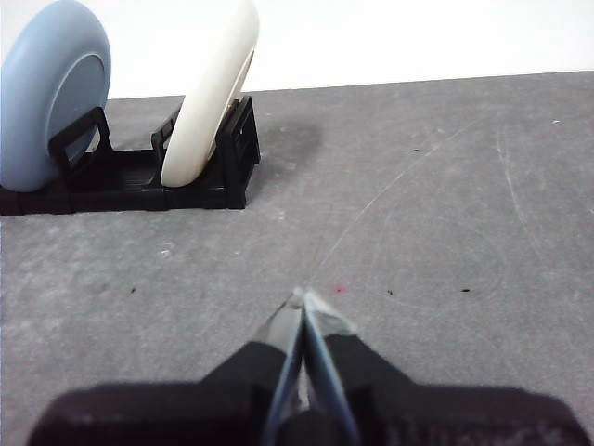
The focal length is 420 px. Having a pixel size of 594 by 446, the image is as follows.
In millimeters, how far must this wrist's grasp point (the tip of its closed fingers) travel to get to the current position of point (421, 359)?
149

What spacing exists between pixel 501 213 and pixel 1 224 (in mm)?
482

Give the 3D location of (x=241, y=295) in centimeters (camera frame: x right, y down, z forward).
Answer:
(-4.7, 5.5, 31.1)

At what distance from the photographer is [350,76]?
0.730 m

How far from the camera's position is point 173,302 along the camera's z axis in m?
0.310

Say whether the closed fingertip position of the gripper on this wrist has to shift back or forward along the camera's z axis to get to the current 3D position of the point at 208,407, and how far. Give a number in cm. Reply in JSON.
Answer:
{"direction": "back", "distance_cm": 8.0}

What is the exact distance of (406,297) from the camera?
0.969 feet

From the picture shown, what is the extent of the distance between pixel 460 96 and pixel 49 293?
0.589 meters

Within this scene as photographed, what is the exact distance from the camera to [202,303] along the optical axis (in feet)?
1.005

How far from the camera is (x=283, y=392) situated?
8.9 centimetres

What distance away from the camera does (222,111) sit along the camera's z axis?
1.172 feet

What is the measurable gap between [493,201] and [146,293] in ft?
1.028

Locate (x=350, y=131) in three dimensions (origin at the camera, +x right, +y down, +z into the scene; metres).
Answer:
(0.061, -0.121, 0.560)

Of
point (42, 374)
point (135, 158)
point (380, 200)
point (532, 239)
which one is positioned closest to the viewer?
point (42, 374)

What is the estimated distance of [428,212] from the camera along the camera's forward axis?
0.383m

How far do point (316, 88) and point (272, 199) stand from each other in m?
0.373

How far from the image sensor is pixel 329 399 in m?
0.086

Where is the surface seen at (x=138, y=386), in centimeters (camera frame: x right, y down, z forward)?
(-2.2, 2.2, 5.7)

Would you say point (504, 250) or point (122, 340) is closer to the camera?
point (122, 340)

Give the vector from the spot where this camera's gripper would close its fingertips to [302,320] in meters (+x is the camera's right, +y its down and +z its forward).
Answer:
(0.000, 0.000, -0.023)

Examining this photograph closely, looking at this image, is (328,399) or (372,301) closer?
(328,399)

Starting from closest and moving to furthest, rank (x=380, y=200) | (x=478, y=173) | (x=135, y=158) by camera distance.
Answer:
(x=380, y=200)
(x=478, y=173)
(x=135, y=158)

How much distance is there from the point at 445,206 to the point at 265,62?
1.543 ft

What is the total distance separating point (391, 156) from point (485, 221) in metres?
0.155

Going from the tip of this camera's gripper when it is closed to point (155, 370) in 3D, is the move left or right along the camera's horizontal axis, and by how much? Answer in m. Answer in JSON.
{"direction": "left", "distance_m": 0.092}

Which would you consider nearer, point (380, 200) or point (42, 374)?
point (42, 374)

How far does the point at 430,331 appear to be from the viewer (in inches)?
10.62
